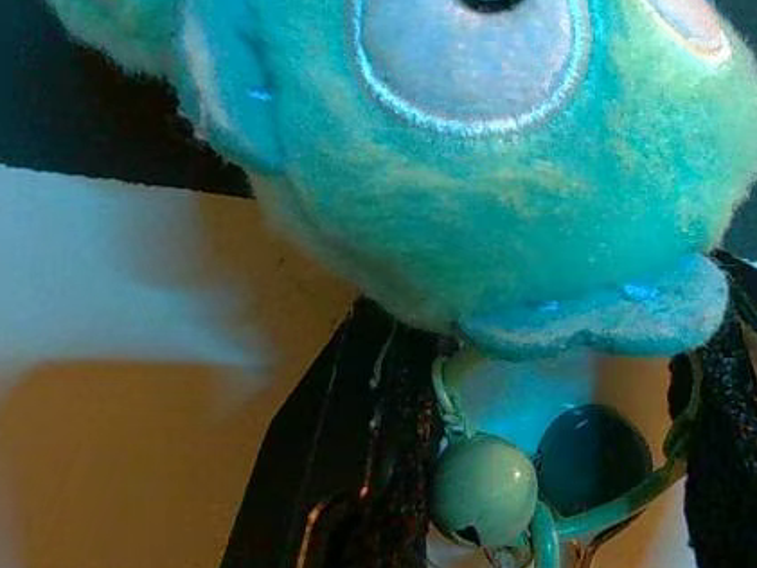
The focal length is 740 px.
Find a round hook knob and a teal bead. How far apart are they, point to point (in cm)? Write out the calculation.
Round hook knob: at (594, 453), depth ≈ 10.5 cm
Teal bead: at (482, 491), depth ≈ 8.8 cm
Gap across the image ≈ 1.6 cm
Depth gap = 10.5 - 8.8 = 1.7 cm
Distance = sqrt(gap across the image^2 + depth gap^2) = sqrt(1.6^2 + 1.7^2) = 2.3 cm
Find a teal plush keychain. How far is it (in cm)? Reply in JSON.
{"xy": [437, 62], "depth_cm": 6.8}
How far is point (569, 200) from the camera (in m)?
0.069
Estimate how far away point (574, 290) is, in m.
0.073
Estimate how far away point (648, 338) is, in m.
0.073
